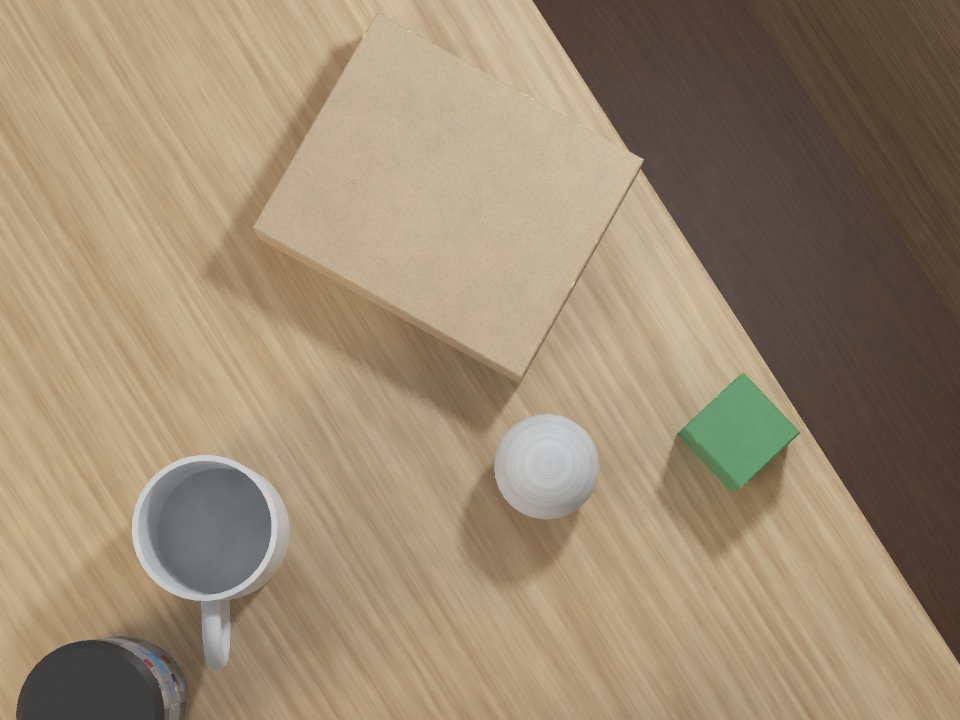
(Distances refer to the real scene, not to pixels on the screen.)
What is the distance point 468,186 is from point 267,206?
4.30 inches

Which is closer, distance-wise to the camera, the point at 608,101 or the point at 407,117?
the point at 407,117

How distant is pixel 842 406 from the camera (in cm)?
196.0

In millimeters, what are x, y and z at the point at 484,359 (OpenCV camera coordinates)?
(2, 0, 1227)

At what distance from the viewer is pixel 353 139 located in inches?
48.29

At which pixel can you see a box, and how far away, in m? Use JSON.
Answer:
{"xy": [448, 197], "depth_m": 1.223}

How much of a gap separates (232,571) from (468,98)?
288 millimetres

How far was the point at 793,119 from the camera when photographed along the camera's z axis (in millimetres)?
1986

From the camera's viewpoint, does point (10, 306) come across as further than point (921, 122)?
No

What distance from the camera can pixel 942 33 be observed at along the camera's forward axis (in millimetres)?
1569

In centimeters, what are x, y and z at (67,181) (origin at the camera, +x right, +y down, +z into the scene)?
(-23.0, -10.0, 126.4)

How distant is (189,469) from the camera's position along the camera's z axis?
3.963ft

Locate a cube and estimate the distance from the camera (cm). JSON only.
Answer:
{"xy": [738, 433], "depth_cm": 120.6}

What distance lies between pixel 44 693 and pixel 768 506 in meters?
0.404

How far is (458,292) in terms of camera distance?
47.96 inches

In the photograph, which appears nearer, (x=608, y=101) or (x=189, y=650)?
(x=189, y=650)

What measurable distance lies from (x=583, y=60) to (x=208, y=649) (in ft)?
3.101

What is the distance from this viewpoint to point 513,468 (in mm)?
1198

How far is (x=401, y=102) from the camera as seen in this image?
4.031 feet
